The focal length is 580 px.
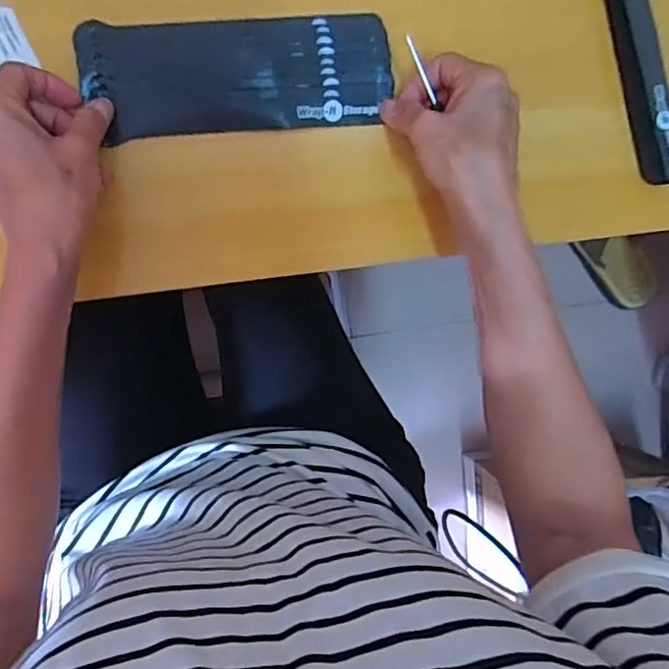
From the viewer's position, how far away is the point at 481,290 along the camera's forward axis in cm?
35.4

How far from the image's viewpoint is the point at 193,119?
406 millimetres

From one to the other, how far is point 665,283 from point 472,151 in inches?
29.69

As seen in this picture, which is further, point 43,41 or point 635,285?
point 635,285

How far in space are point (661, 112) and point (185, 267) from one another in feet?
1.163

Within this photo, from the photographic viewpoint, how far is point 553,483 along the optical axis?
0.340 m

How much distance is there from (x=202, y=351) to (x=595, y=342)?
711 millimetres

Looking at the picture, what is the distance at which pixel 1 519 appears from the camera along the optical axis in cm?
28.5

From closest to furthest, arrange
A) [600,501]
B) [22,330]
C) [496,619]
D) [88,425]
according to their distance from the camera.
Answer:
[496,619]
[22,330]
[600,501]
[88,425]

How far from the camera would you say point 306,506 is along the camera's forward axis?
1.084 ft

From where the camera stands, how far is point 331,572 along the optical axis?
0.258 meters

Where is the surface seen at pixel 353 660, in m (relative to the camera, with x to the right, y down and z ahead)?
(0.006, 0.120, 0.213)

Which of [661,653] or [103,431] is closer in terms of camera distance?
[661,653]

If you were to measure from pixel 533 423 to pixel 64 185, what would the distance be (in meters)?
0.292

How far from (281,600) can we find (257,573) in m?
0.025

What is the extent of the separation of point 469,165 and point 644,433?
0.872 metres

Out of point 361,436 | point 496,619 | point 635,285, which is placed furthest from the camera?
point 635,285

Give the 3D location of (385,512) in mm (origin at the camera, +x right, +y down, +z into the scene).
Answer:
(34, 122, 399)

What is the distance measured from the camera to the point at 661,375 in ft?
3.275

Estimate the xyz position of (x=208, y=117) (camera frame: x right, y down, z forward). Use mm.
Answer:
(-90, -154, 410)

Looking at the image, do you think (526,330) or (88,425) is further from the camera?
(88,425)

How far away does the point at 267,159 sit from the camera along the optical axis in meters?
0.408

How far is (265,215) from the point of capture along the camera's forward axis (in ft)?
1.372
